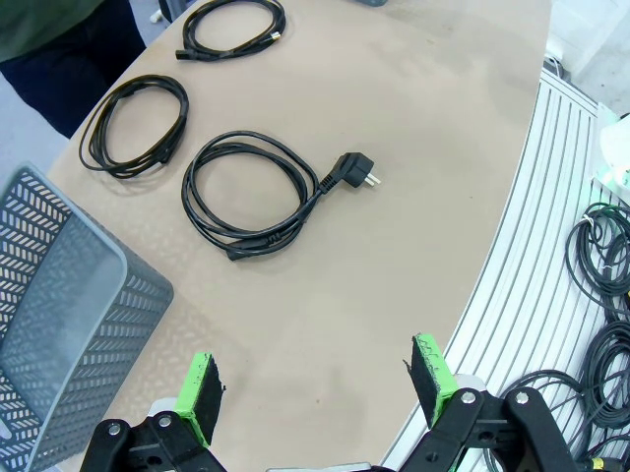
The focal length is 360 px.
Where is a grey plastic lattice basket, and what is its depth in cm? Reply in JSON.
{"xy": [84, 304], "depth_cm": 38.0}
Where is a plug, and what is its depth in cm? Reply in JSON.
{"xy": [352, 167], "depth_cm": 38.7}
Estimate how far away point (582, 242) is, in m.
0.525
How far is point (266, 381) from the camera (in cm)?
36.1
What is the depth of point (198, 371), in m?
0.115
